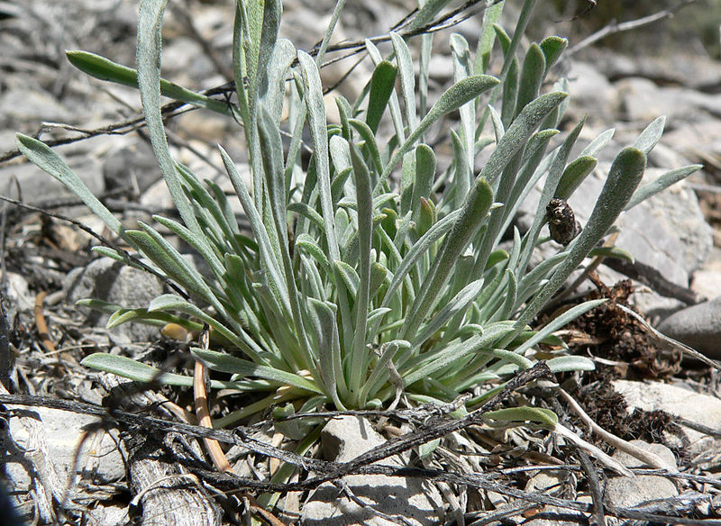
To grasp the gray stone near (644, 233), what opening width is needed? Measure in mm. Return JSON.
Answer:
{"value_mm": 39}
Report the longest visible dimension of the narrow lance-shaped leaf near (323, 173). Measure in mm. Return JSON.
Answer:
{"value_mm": 56}
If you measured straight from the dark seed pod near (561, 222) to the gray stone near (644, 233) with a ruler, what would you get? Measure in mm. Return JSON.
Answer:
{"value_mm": 86}
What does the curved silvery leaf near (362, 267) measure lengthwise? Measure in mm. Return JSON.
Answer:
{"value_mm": 44}
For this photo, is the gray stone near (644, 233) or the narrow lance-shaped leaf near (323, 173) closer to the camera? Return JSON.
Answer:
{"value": "narrow lance-shaped leaf"}
